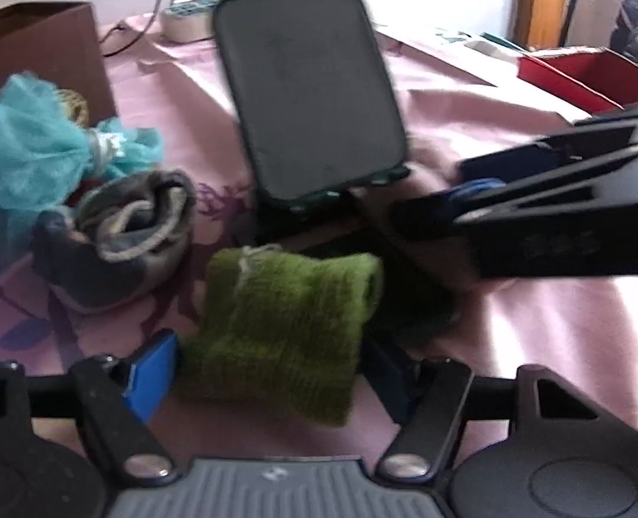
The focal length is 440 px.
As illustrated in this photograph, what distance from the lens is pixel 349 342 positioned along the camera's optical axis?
0.128 meters

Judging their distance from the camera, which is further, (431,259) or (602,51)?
(602,51)

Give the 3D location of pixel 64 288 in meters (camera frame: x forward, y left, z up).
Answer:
(0.164, 0.108, -0.014)

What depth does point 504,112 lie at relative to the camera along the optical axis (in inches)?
12.34

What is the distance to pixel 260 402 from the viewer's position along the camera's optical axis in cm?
15.4

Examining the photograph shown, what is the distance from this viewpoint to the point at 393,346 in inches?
4.81

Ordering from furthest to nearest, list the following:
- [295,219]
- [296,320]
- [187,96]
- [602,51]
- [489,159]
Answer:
1. [602,51]
2. [187,96]
3. [295,219]
4. [489,159]
5. [296,320]

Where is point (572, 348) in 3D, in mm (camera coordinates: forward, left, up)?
(170, -113, -41)

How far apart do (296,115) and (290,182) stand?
0.025m

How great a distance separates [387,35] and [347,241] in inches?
13.82

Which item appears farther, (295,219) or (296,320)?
(295,219)

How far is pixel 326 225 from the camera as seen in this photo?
0.733ft

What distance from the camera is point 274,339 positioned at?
141 mm

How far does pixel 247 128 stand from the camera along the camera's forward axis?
0.147 m

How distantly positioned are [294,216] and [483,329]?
0.343ft

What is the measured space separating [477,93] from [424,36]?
649 mm

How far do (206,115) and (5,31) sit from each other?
0.240m

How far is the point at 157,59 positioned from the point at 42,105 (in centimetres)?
28.2

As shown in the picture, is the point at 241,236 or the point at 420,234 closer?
the point at 420,234

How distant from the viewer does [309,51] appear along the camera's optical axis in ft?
0.499

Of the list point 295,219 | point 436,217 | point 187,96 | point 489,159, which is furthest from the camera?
point 187,96

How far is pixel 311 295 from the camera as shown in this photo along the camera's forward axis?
139mm

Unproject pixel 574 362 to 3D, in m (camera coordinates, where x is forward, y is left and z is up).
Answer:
(0.164, -0.111, -0.046)
